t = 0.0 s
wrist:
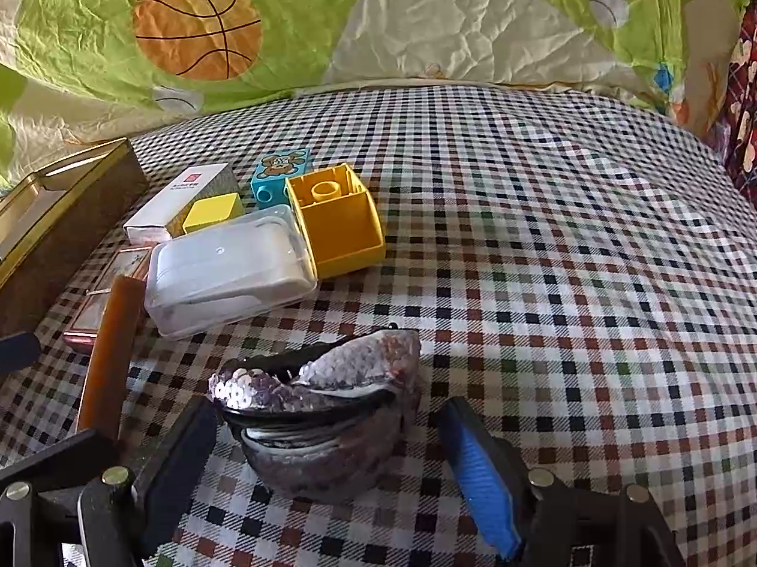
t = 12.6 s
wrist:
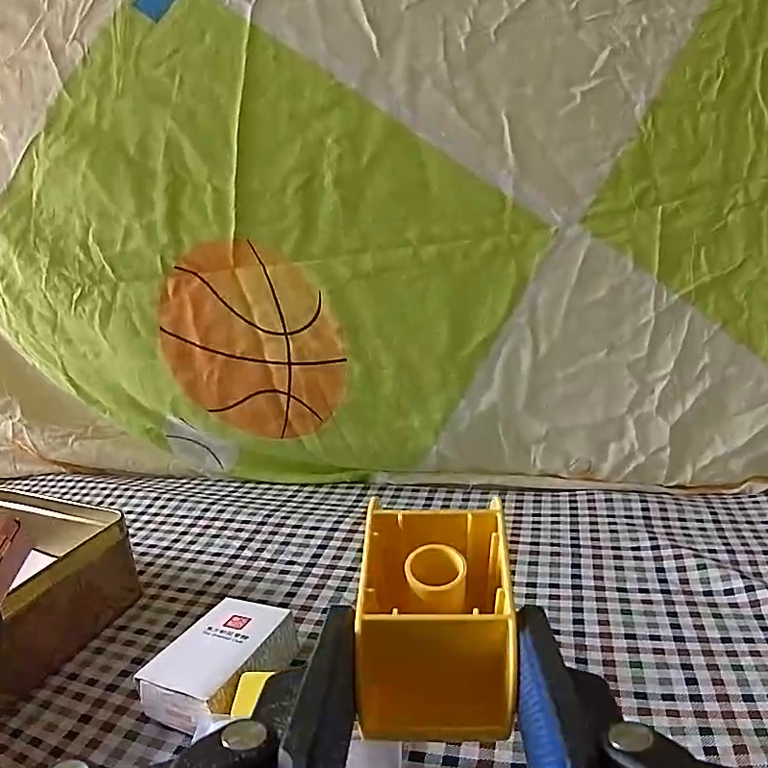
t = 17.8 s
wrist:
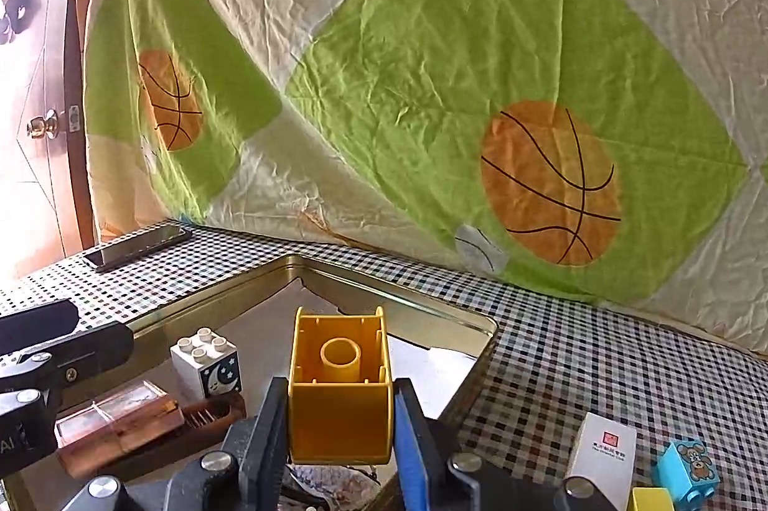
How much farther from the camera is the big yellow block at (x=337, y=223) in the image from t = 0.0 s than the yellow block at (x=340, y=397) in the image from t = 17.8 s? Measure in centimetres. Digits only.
4.3

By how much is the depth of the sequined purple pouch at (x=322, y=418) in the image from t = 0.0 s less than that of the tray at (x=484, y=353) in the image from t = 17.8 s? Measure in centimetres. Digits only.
11.8

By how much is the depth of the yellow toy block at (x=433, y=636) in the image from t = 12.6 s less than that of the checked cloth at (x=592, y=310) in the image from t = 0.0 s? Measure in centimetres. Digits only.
2.8

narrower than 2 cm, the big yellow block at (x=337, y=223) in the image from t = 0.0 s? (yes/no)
No.

